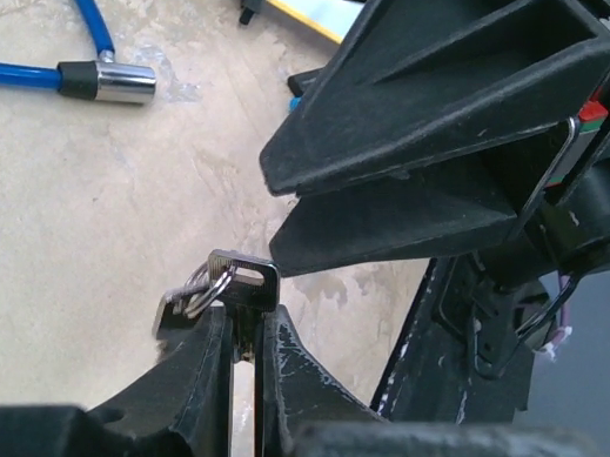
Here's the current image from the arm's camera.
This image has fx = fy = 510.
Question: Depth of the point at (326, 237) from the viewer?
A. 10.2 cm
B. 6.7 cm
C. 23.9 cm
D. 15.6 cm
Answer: D

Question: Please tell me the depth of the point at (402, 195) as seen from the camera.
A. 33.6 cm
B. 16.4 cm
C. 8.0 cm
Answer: B

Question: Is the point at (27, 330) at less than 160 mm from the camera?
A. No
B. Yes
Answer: A

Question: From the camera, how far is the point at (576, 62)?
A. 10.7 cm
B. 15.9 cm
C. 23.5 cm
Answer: A

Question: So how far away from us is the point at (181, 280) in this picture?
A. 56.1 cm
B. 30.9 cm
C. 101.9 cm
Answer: B

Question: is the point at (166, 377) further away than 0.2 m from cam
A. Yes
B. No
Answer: B

